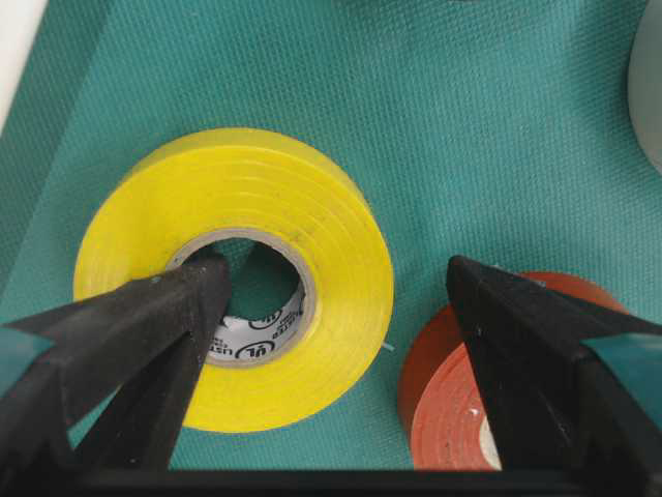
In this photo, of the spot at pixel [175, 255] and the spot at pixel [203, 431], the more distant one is the spot at pixel [203, 431].
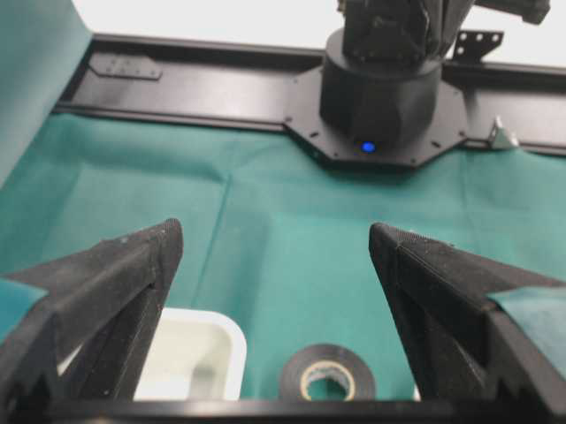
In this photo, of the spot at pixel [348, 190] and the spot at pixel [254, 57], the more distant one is the spot at pixel [254, 57].
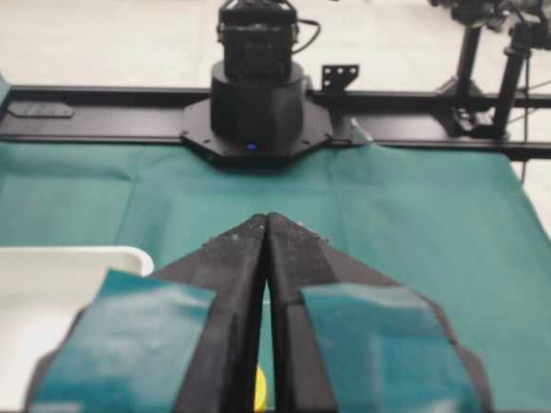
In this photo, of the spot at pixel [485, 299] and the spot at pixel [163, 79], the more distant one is the spot at pixel [163, 79].
